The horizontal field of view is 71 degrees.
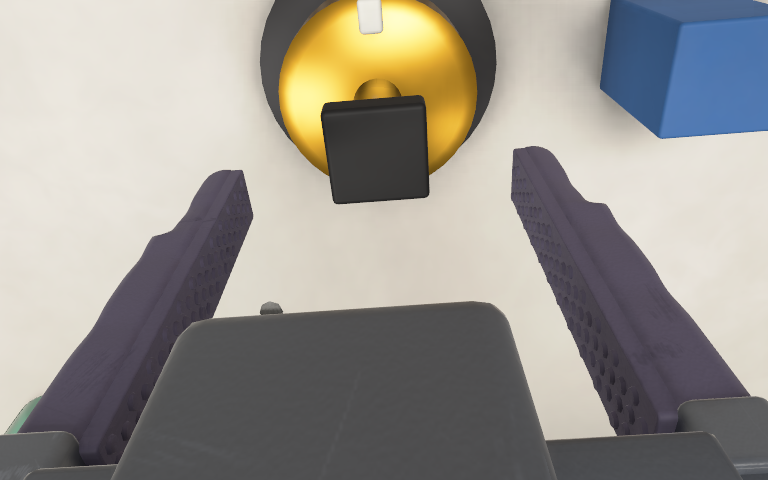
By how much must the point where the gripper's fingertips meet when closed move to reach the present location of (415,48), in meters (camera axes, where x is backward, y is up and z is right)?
(-0.064, 0.064, 0.015)

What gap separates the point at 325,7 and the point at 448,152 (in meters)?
0.084

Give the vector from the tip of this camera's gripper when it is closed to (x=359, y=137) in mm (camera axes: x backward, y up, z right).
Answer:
(-19, 18, -7)

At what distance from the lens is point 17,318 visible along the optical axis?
15.76 inches

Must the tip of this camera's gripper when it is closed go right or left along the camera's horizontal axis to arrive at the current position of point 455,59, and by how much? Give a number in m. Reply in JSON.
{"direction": "right", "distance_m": 0.032}

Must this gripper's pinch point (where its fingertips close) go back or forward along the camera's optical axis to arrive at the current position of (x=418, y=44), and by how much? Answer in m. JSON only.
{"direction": "forward", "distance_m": 0.063}

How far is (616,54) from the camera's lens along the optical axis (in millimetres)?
284

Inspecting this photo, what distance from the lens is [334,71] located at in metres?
0.236

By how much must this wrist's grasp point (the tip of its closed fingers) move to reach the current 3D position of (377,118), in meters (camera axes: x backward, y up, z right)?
(-0.016, 0.024, -0.001)

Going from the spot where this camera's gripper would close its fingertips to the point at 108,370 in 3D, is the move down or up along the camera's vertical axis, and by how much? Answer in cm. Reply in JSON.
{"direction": "down", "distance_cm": 4.0}

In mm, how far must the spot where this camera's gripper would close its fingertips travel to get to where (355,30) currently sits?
93

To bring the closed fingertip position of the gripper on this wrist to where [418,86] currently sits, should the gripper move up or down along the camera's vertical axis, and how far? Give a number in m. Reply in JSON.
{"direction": "up", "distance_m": 0.050}

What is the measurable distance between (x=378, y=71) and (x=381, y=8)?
26 millimetres

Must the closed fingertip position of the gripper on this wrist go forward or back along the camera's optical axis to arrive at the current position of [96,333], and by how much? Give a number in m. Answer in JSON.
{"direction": "back", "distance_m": 0.066}

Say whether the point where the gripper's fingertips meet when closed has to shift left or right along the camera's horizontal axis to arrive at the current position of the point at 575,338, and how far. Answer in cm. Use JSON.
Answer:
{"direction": "right", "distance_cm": 4.1}

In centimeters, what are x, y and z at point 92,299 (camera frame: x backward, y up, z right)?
(-39.1, -4.3, -21.0)

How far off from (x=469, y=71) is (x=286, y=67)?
8.0 centimetres

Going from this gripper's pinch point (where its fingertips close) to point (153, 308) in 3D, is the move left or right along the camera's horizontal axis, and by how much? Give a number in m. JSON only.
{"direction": "left", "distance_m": 0.044}

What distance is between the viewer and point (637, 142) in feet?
1.085

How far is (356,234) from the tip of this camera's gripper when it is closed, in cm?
19.7
